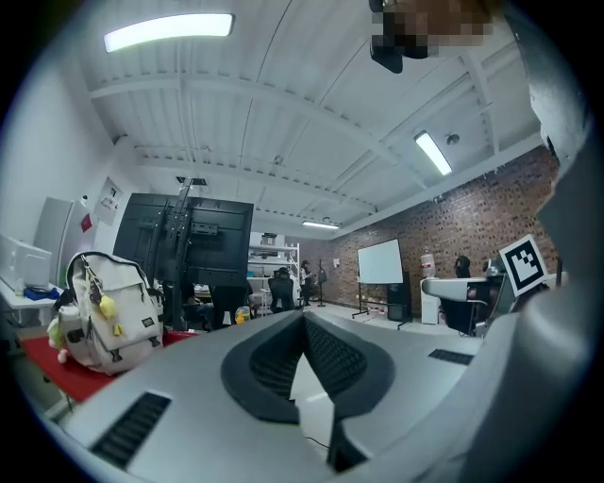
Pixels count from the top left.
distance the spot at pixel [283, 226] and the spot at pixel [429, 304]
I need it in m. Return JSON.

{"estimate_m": 4.54}

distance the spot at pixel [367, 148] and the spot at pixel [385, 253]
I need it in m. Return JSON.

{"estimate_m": 2.22}

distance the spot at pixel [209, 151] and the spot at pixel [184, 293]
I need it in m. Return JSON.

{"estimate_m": 2.24}

